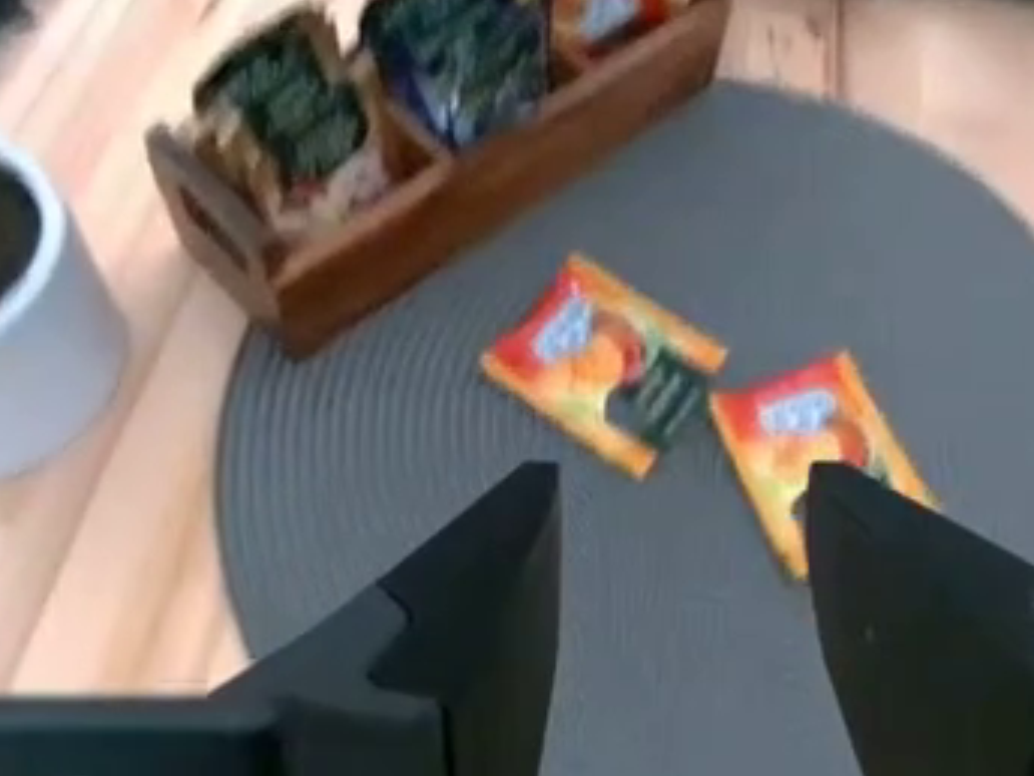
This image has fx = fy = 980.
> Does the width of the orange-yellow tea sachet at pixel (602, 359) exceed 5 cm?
Yes.
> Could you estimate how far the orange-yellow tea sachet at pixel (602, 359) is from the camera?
It's 37.8 cm away.
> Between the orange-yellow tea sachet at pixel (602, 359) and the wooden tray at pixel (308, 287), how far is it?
About 11.3 cm.
